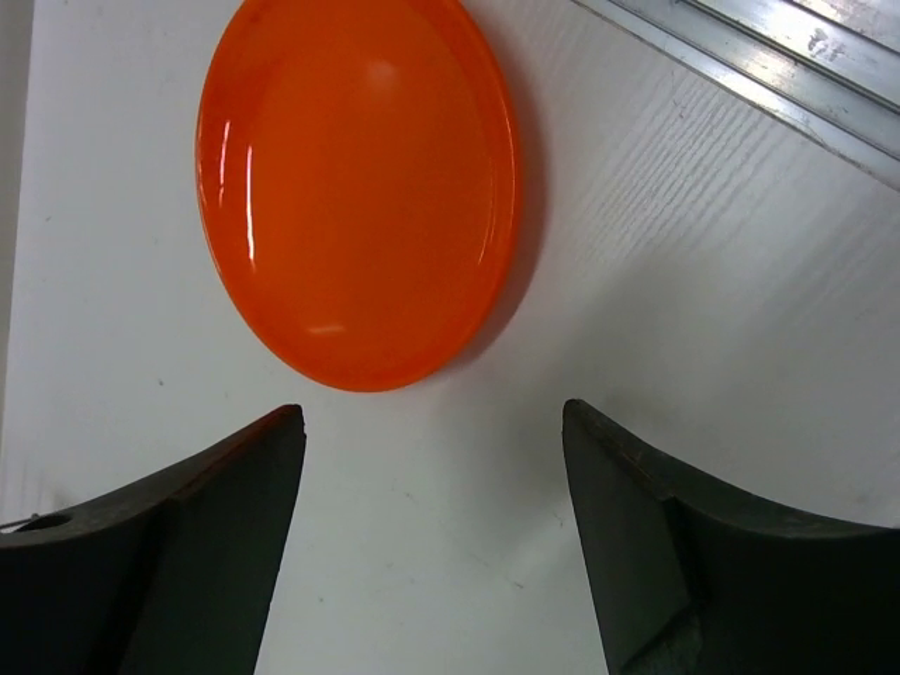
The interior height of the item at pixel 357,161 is 0.4 inches.
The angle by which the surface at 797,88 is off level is 7 deg.
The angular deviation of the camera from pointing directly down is 34 deg.
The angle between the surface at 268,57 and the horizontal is 17 deg.
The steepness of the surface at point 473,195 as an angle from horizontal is 11 deg.
